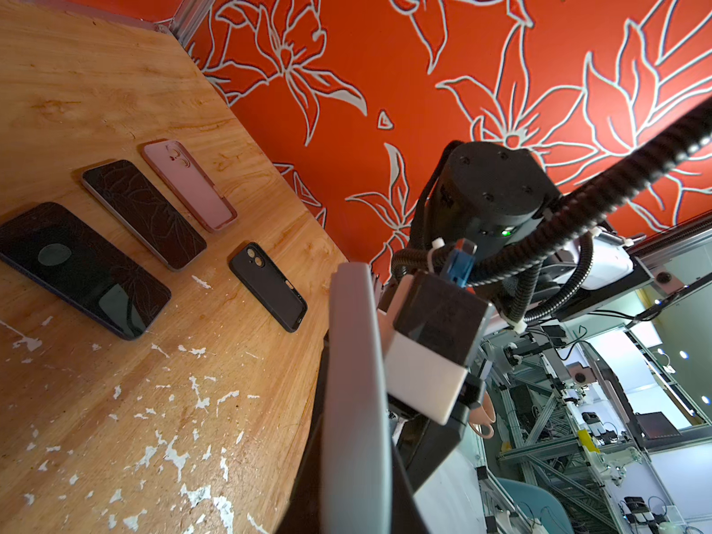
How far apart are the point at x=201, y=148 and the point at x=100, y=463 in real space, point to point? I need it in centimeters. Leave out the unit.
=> 45.2
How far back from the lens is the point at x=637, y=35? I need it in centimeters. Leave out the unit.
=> 55.0
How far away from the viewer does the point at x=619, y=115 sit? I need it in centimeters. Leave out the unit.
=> 61.0
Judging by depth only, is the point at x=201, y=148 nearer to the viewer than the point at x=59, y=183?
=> no
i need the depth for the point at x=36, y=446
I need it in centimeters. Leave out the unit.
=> 22.4
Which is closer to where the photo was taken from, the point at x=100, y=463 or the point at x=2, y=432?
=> point at x=2, y=432
